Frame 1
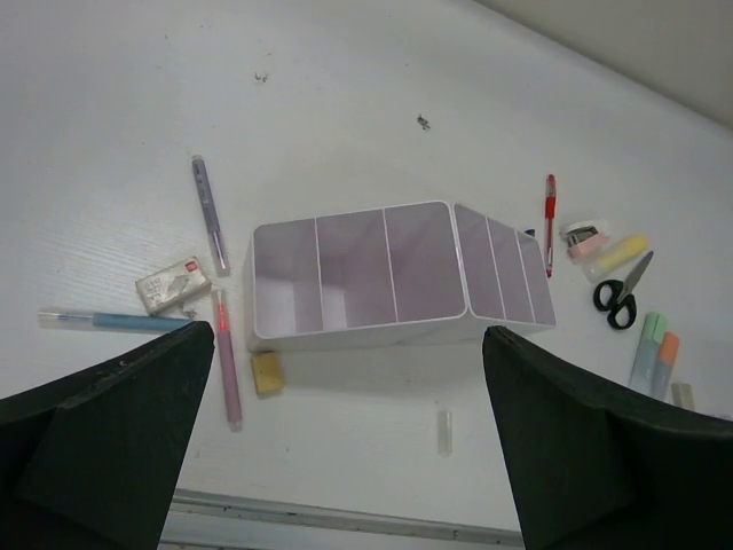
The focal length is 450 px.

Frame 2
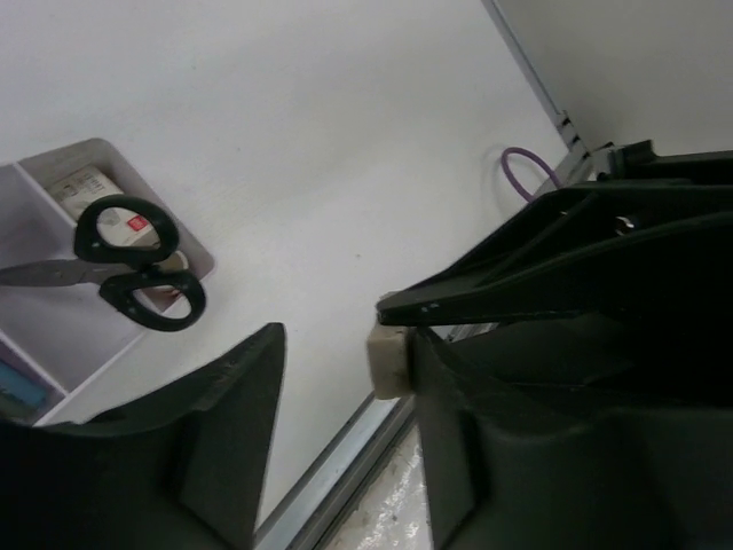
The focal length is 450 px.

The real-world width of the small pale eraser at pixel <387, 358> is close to 12 mm.
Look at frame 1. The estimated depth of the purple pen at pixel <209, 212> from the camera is 415 mm.
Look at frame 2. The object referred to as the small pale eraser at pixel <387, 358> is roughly 22 mm long.
